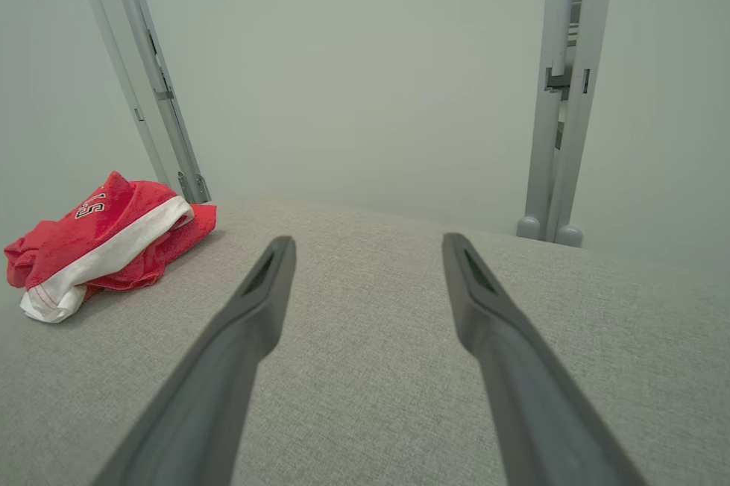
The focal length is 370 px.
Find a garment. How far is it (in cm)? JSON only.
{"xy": [102, 240], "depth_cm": 36.1}
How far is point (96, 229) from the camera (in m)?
0.36
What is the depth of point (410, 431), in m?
0.22
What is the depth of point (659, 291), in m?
0.31
